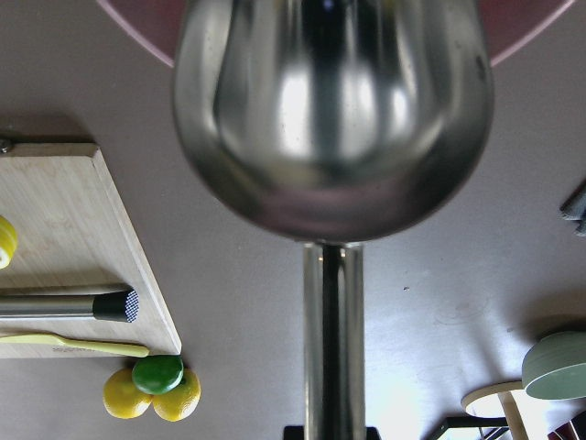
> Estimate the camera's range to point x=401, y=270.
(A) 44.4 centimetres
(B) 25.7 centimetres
A
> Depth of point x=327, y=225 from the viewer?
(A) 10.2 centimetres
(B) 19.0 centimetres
A
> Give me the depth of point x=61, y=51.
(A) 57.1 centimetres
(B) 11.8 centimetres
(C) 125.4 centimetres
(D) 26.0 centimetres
D
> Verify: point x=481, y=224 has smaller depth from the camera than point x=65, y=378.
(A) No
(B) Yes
B
